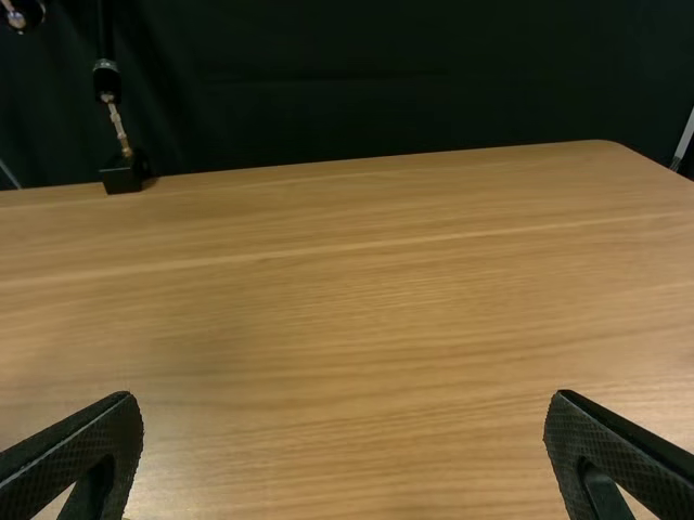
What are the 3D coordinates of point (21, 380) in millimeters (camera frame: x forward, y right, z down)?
(300, -230, 86)

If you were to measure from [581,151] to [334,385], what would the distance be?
53.7cm

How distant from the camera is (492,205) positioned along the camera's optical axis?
48.3cm

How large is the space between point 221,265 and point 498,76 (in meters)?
0.540

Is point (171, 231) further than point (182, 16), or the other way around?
point (182, 16)

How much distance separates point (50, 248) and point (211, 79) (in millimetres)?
347

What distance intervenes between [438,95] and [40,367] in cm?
63.3

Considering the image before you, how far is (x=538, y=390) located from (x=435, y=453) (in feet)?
0.278

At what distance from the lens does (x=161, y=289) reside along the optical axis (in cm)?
38.1

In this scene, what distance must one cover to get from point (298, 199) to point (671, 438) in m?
0.408

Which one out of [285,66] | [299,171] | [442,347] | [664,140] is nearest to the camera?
[442,347]

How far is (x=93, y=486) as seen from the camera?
0.083 m

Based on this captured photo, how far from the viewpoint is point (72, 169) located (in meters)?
0.686

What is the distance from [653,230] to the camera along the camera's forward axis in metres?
0.426

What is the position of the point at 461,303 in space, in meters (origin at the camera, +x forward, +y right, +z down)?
(0.346, 0.100, 0.034)

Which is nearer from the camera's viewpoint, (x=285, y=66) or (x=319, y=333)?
(x=319, y=333)

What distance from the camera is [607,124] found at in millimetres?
723

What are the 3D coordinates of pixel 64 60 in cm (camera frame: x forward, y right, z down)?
(59.5, -39.4, -29.0)

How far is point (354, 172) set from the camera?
0.576 metres

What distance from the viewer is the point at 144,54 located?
0.616m

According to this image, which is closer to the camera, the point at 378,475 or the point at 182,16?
the point at 378,475

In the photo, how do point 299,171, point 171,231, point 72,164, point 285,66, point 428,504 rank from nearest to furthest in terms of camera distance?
point 428,504 → point 171,231 → point 299,171 → point 285,66 → point 72,164

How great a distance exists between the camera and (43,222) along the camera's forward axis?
503 millimetres
